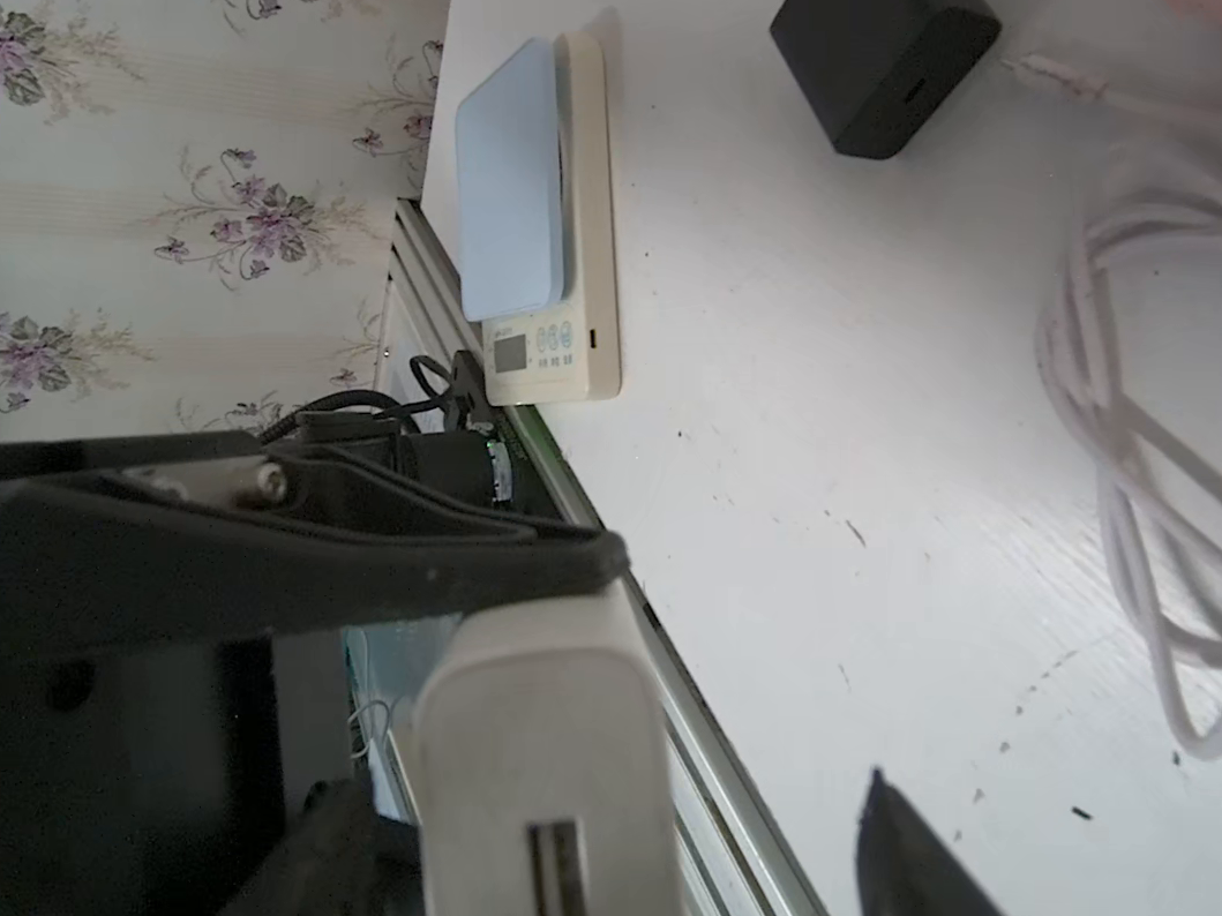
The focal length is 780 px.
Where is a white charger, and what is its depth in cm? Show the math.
Position in the image: (537, 716)
Endpoints: (421, 870), (677, 831)
Apparent span = √((677 - 421)² + (870 - 831)²) = 259 px
True span ≈ 2.7 cm
Depth = focal length × true span / apparent span = 780 × 2.7 / 259 = 8.1 cm
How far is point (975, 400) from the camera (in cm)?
22.1
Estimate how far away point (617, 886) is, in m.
0.080
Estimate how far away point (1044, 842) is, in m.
0.209
